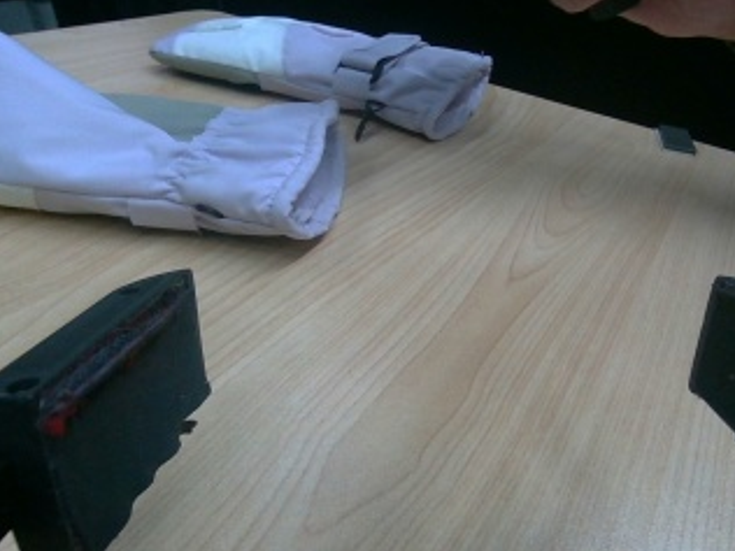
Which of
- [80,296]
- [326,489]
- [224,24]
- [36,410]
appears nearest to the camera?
[36,410]

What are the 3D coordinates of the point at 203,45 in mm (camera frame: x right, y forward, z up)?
(-116, 364, 163)

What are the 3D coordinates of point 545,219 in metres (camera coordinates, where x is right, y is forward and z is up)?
(0.091, 0.252, 0.028)

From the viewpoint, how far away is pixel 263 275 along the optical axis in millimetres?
204

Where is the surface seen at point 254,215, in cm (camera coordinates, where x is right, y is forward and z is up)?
(-4.3, 19.7, 2.3)

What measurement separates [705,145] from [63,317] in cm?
39.5

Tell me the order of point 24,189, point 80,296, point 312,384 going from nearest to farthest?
point 312,384
point 80,296
point 24,189

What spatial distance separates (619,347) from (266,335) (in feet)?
0.421

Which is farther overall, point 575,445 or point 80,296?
point 80,296

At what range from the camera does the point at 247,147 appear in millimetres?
220

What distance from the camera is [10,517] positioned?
61mm

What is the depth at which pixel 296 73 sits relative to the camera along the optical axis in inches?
13.35

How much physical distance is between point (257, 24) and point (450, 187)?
20.7cm

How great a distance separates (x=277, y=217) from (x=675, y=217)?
0.210 m

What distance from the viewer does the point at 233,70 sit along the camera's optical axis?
35.7cm

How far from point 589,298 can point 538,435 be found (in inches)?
3.05

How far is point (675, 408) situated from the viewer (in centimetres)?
15.9

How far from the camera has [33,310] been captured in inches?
7.19

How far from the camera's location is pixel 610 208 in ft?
0.867

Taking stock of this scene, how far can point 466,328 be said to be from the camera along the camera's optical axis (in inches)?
7.29

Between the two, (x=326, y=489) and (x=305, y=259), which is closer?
(x=326, y=489)

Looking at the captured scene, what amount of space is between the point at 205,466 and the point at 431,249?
0.129 m
